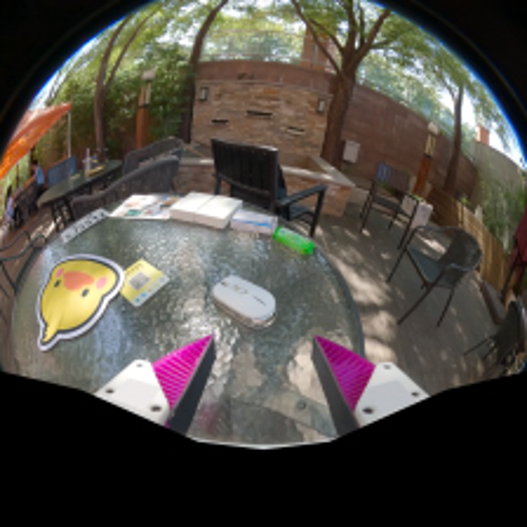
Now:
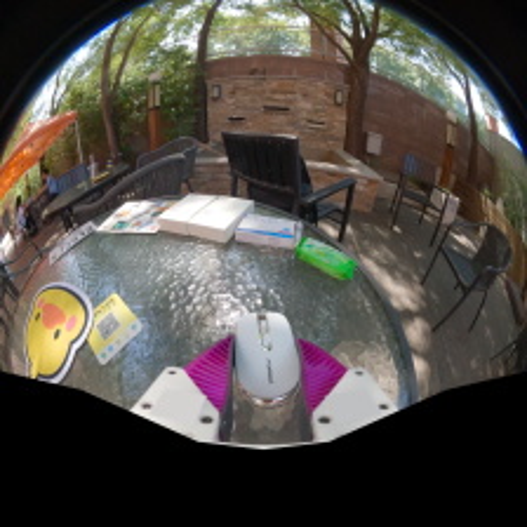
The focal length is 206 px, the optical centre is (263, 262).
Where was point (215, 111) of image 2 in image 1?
[200, 113]
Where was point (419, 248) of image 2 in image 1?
[387, 250]
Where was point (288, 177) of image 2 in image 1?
[266, 182]
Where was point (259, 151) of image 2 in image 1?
[244, 159]
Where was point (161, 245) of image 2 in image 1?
[171, 230]
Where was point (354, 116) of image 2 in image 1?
[333, 124]
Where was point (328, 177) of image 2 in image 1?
[302, 182]
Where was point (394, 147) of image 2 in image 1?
[370, 155]
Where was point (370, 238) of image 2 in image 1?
[339, 240]
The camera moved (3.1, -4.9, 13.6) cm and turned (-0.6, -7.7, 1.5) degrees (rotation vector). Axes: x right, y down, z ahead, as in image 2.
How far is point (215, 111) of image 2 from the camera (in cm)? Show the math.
In image 1: (200, 113)
Lens distortion: too large to triangulate
Depth by eye ≈ 305.9 cm
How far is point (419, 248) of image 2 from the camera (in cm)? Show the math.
In image 1: (387, 250)
Lens distortion: too large to triangulate
Depth by eye ≈ 167.0 cm
